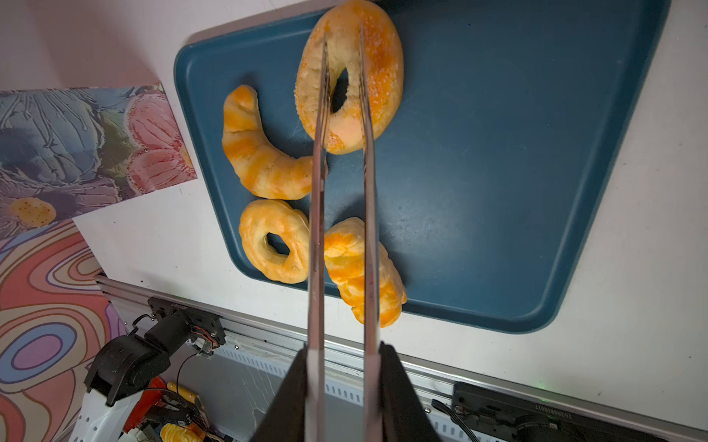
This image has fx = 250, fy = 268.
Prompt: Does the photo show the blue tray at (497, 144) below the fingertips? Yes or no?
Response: No.

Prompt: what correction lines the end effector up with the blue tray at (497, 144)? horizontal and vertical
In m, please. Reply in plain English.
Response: 0.12 m to the right and 0.05 m up to line up with the blue tray at (497, 144).

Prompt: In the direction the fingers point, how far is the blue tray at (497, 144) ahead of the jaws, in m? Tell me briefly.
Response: Estimated 0.14 m.

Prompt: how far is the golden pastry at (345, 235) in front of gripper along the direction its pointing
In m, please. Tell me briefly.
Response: That'd be 0.14 m.

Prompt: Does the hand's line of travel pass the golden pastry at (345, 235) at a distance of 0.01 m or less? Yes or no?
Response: no

